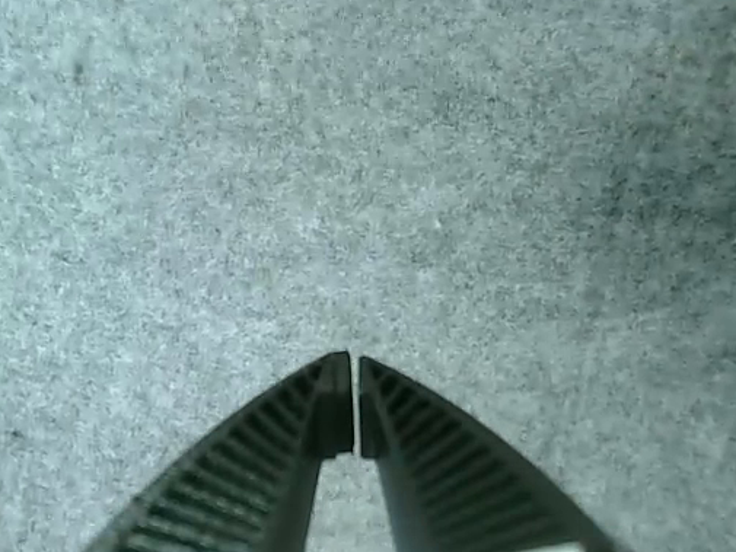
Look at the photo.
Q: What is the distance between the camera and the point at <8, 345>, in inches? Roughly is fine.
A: 12
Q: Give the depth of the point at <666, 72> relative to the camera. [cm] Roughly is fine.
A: 22
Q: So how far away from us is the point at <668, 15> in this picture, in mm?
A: 215
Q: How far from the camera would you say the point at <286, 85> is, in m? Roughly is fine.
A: 0.25
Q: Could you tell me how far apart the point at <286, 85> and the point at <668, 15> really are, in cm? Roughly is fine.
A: 14
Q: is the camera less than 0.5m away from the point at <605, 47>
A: Yes
